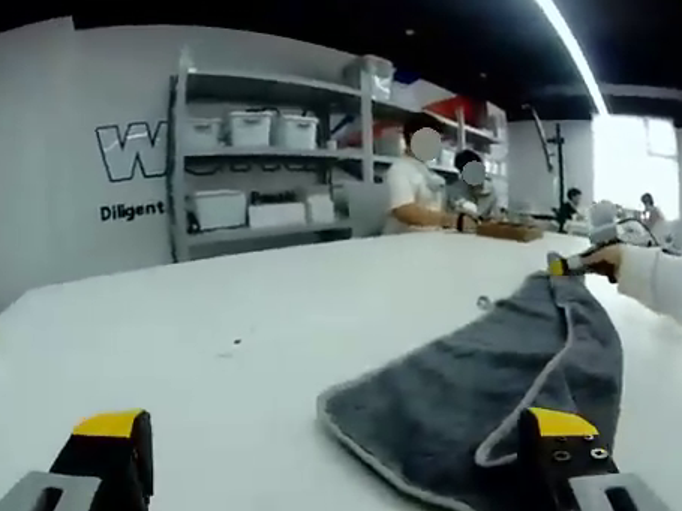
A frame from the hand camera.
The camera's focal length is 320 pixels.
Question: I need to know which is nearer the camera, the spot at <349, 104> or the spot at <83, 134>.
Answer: The spot at <83, 134>.

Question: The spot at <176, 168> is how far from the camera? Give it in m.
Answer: 1.696 metres.

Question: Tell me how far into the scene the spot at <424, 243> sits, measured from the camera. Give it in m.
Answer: 1.112 metres.

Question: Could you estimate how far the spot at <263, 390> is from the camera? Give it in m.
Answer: 0.263 metres.

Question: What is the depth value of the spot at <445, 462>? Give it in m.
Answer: 0.163 metres.

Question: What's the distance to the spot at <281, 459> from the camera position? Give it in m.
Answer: 0.179 metres.

